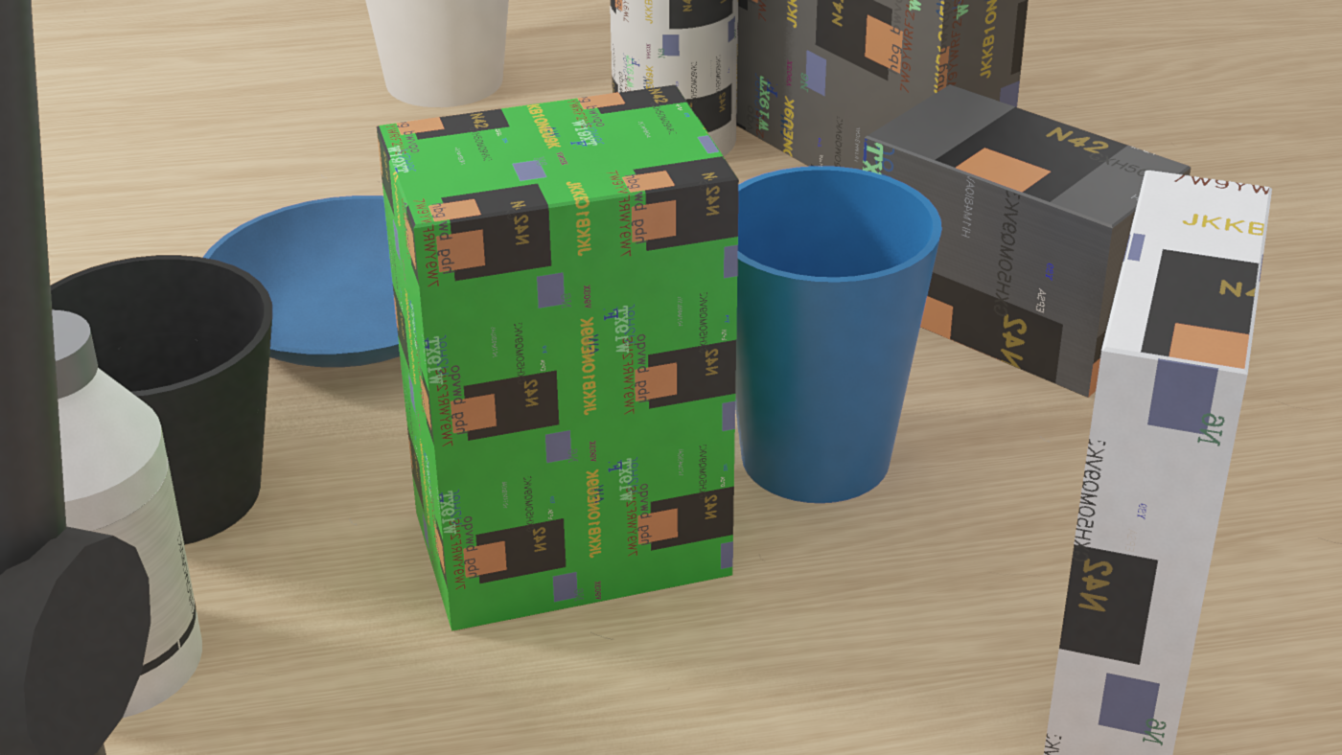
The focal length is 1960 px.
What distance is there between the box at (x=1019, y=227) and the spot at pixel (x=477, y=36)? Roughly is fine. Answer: Roughly 13in.
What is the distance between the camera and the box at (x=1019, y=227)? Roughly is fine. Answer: Roughly 30in.
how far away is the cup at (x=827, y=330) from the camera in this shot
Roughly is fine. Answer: Roughly 26in.
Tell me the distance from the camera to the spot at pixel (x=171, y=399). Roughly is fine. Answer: Roughly 26in.
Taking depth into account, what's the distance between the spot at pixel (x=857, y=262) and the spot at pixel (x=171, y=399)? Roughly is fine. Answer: Roughly 10in.
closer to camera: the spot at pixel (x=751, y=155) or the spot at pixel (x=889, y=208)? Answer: The spot at pixel (x=889, y=208).
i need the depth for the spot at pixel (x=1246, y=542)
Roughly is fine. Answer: Roughly 28in.
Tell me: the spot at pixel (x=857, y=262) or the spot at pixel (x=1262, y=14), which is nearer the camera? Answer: The spot at pixel (x=857, y=262).
